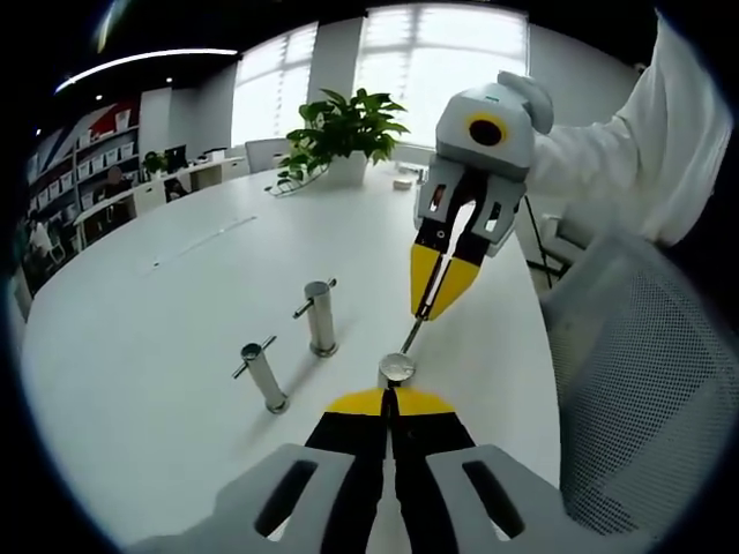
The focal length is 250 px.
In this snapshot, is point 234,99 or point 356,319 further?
point 234,99

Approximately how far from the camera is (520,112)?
0.110 meters

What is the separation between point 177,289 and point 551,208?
99.44 inches

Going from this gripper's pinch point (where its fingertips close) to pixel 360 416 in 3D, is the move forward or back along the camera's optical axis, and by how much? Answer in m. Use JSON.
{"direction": "back", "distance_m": 0.033}

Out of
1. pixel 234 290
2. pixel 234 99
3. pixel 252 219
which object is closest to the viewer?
pixel 234 290

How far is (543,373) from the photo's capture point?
0.649 feet

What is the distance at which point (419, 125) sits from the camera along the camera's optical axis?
208.0 cm

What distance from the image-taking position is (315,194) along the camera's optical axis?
26.55 inches

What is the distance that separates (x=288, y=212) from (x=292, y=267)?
0.260 m

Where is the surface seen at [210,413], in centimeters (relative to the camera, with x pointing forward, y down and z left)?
(13.2, 10.2, 13.5)

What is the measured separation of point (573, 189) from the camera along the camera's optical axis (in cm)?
19.6

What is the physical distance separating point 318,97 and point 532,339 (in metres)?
3.136

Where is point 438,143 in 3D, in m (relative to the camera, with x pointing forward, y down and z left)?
(0.163, -0.105, -0.040)

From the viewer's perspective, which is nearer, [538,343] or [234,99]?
[538,343]

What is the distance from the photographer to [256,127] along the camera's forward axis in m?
2.801

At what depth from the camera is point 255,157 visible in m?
1.301

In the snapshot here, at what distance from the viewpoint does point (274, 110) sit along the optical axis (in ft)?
8.467

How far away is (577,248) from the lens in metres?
1.591

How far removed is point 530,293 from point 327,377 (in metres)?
0.305

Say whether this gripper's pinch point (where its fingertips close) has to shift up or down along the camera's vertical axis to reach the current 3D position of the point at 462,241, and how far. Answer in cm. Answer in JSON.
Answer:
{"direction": "up", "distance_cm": 8.7}

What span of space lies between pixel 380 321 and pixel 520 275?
267 mm

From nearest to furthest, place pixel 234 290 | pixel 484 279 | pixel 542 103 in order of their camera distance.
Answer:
pixel 542 103, pixel 234 290, pixel 484 279

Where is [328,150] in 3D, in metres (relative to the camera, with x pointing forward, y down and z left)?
(0.681, -0.415, 0.182)

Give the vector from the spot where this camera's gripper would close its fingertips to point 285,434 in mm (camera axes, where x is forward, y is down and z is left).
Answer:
(21, 48, 73)

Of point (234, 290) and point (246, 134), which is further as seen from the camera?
point (246, 134)

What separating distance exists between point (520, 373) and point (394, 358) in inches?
5.77

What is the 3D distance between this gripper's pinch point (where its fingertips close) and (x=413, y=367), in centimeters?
2.2
